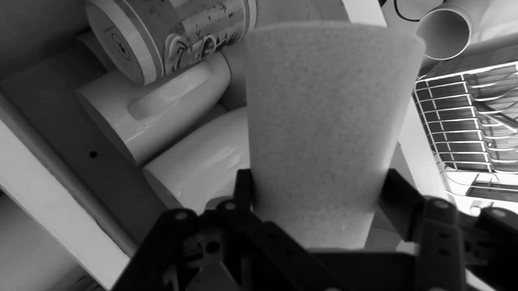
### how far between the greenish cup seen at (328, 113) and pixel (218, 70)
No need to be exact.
About 24 cm

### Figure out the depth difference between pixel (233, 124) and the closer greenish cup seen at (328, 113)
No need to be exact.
About 20 cm

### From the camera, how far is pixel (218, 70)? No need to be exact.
About 33 cm

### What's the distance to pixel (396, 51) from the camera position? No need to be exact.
About 10 cm

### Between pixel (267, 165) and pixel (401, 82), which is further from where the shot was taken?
Pixel (267, 165)

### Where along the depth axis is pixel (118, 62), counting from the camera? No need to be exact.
About 25 cm

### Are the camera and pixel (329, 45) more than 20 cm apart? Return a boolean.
False

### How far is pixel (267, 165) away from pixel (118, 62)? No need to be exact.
About 19 cm

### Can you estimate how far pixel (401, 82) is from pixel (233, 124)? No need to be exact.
About 22 cm

